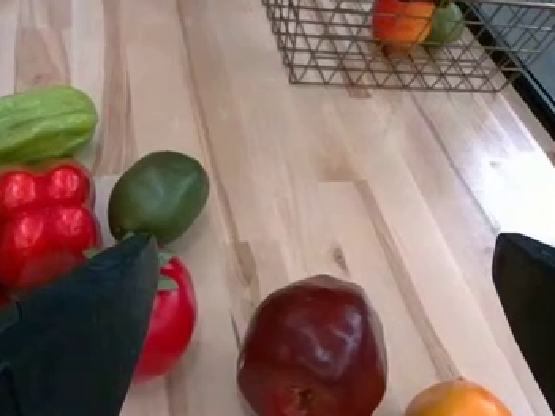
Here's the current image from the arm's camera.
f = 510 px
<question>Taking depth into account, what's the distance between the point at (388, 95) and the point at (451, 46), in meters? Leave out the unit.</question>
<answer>0.135</answer>
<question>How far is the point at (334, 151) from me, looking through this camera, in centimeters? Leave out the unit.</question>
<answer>42.6</answer>
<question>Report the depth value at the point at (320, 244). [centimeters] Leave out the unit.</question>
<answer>36.5</answer>
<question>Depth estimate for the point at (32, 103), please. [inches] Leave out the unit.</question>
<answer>12.8</answer>
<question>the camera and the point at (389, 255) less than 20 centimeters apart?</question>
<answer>nope</answer>
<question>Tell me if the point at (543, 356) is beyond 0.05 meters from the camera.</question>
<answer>yep</answer>
